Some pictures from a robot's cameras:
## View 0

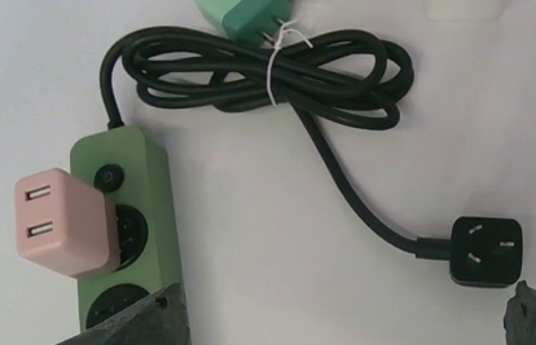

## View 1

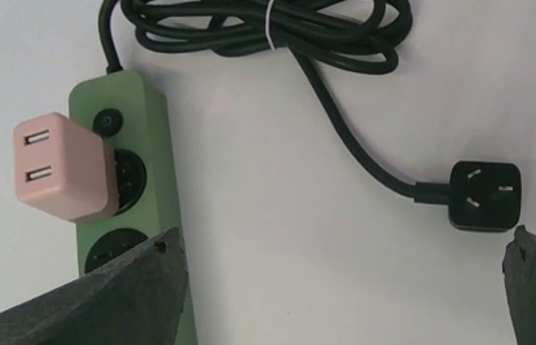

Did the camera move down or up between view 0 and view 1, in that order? Down
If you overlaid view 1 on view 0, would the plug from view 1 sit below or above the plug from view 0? Above
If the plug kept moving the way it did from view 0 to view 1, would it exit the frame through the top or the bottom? The top
